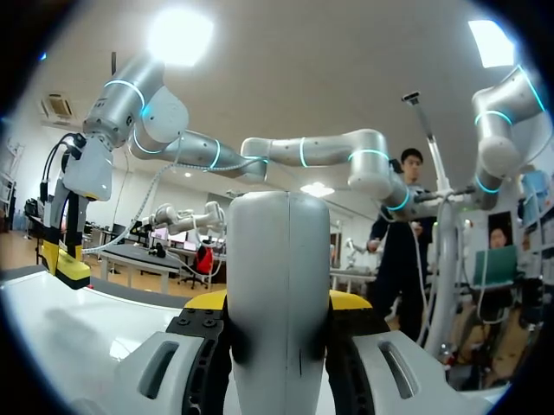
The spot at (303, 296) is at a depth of 7 centimetres.
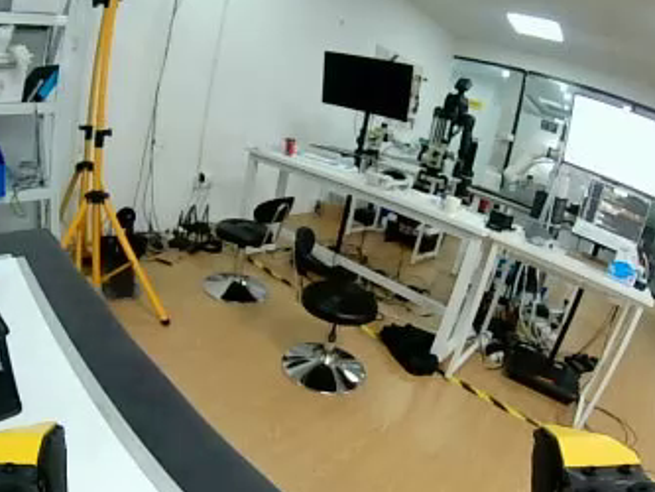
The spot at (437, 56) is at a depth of 502 centimetres.
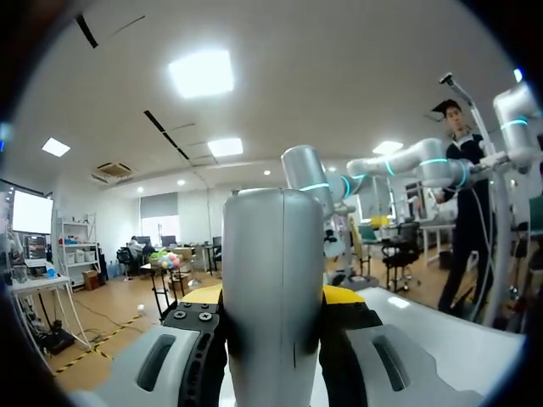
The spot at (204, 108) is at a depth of 190 centimetres.
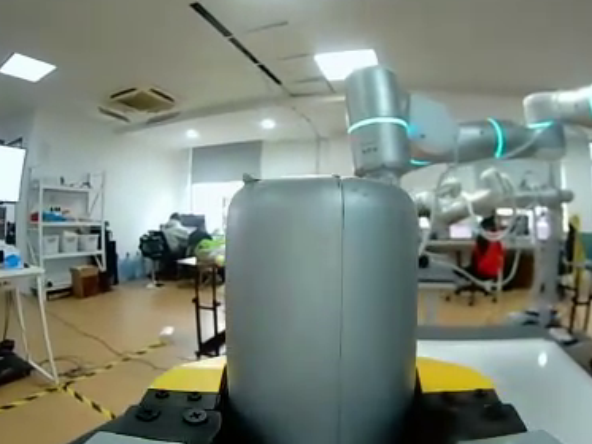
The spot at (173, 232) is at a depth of 500 centimetres.
